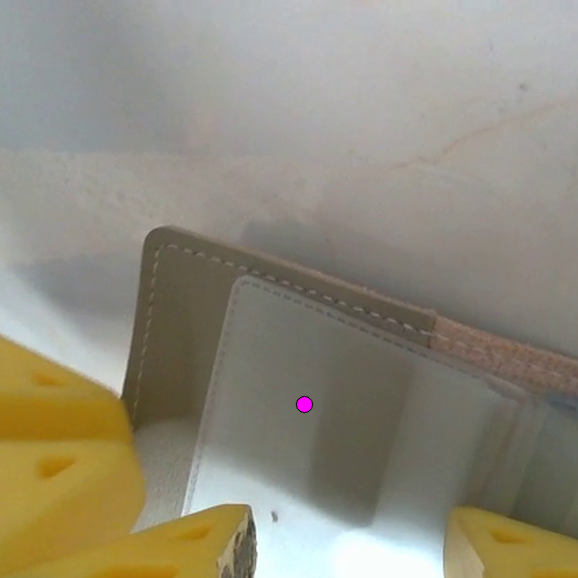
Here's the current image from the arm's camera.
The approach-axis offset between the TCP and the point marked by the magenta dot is 0.019 metres.
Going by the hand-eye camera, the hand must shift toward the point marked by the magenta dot up.
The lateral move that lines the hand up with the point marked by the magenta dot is 0.009 metres left.
